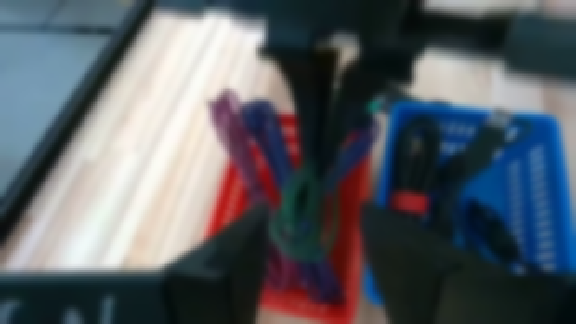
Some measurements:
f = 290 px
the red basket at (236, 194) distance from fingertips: 149 millimetres
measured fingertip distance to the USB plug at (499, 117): 151 millimetres
